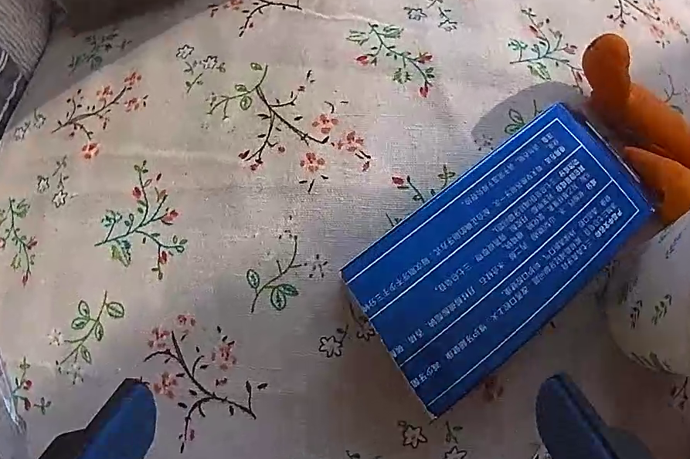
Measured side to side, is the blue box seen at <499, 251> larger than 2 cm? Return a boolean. true
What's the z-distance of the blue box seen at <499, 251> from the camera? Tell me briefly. About 14.6 cm from the camera.
